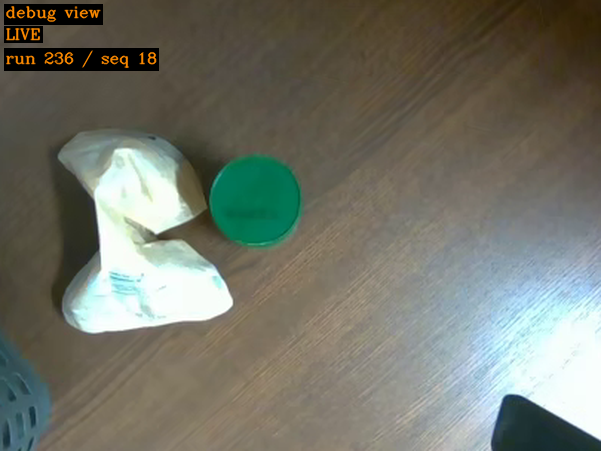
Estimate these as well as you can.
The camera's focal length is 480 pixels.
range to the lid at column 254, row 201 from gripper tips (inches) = 10.3
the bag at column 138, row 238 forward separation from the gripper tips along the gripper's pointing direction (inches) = 10.9
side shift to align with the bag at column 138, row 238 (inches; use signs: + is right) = -3.5
